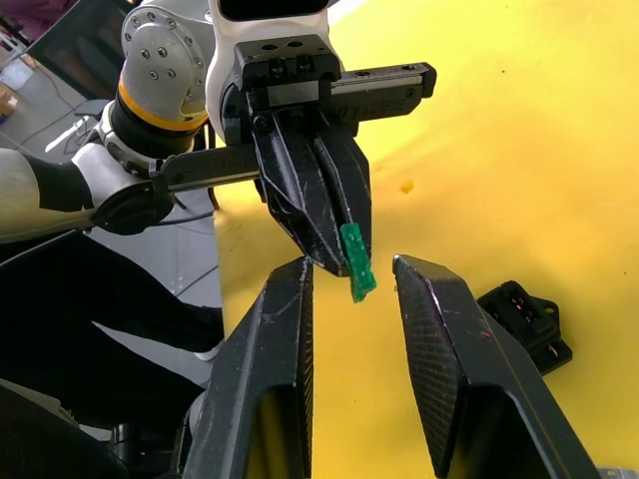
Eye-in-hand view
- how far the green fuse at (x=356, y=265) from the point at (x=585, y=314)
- 0.171m
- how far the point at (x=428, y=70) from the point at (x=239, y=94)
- 0.082m
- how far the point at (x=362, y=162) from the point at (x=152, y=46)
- 0.168m
